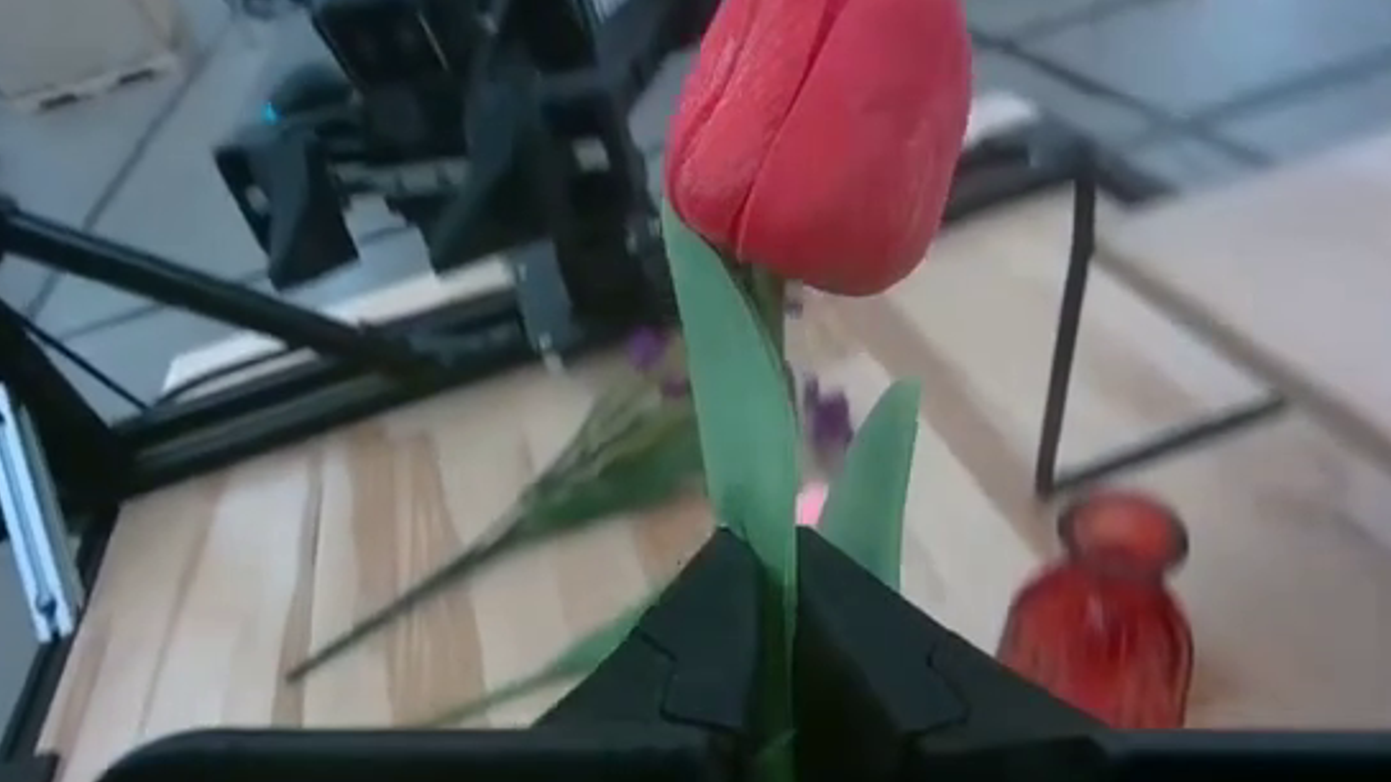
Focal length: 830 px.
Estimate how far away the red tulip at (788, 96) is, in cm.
9.1
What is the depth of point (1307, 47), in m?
2.43
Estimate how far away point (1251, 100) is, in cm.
226.4
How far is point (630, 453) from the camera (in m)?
0.47
